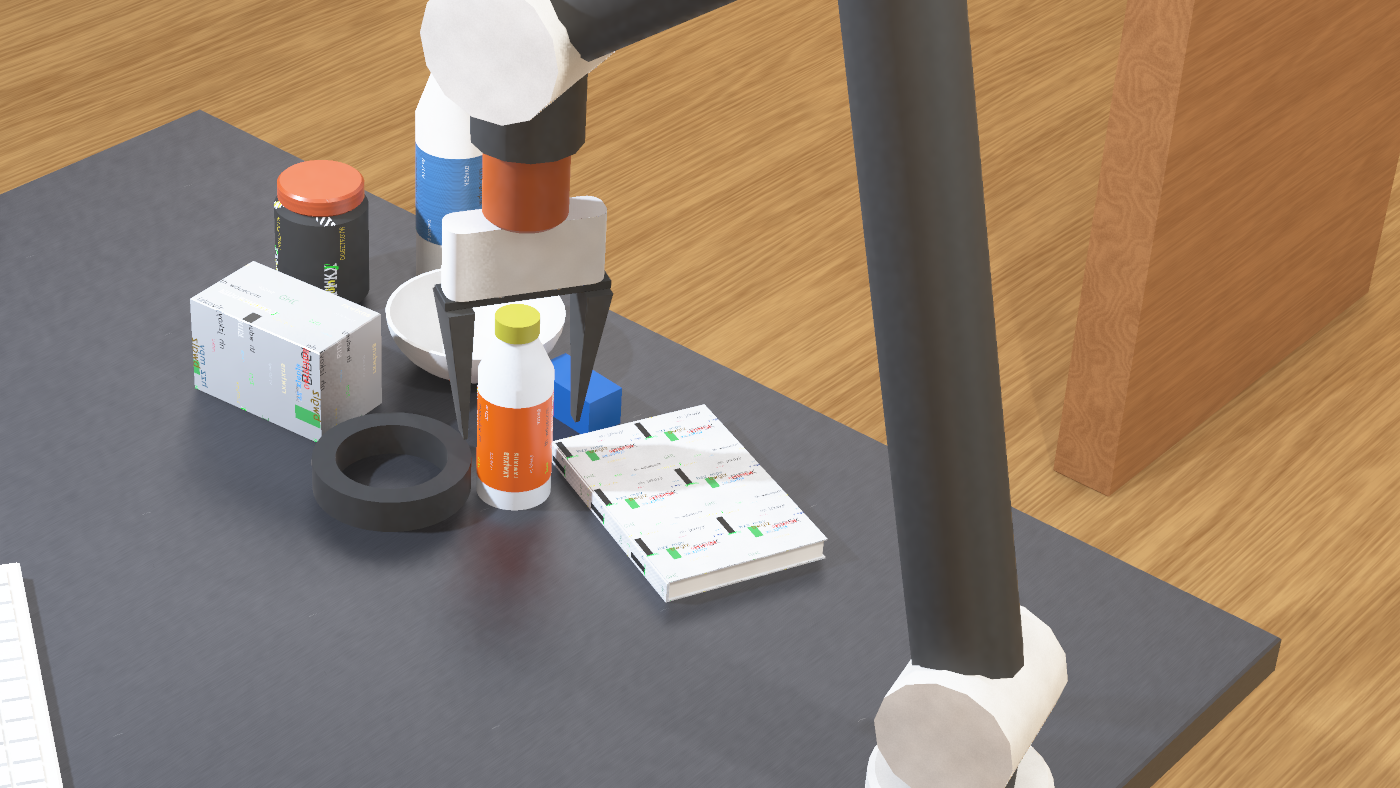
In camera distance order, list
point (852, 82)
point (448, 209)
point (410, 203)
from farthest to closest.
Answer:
point (410, 203), point (448, 209), point (852, 82)

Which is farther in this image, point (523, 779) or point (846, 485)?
point (846, 485)

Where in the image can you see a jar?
(323, 227)

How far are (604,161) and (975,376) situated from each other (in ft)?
7.70

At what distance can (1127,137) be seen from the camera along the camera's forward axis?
2.87 m

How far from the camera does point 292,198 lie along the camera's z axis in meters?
1.95

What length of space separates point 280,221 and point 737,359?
138.2cm

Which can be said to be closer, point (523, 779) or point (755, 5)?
point (523, 779)

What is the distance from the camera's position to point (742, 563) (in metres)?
1.75

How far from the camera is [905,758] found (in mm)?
1509

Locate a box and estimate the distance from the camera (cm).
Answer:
(286, 350), 183.5 cm

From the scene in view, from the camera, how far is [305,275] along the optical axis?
6.488 ft

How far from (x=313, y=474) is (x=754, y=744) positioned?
0.38 m

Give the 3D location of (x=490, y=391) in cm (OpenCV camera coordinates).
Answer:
(-13.8, -0.2, 176.1)

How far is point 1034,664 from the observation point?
151.0 centimetres

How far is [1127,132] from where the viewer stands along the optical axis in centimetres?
286.9

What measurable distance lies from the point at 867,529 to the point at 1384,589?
133.9 centimetres

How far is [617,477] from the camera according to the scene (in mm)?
1819

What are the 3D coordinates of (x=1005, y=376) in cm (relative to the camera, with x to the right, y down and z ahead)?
(37.7, -2.2, 330.2)
